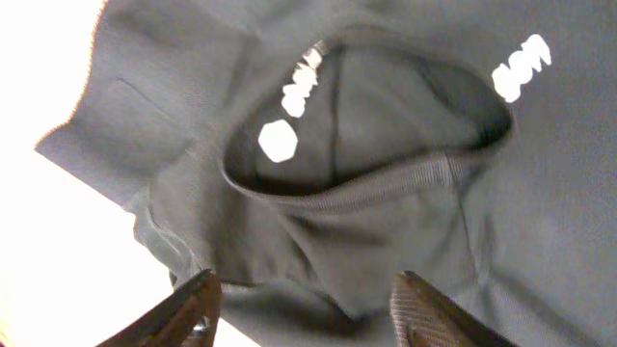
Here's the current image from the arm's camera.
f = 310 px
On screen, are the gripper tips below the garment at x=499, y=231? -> Yes.
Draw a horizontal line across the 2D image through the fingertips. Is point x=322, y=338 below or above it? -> In the 2D image, point x=322, y=338 is below the fingertips.
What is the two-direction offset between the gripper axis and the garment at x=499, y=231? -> The gripper should go 9.7 cm right and 2.1 cm down.
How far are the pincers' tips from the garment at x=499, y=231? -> Estimated at 11.5 cm.
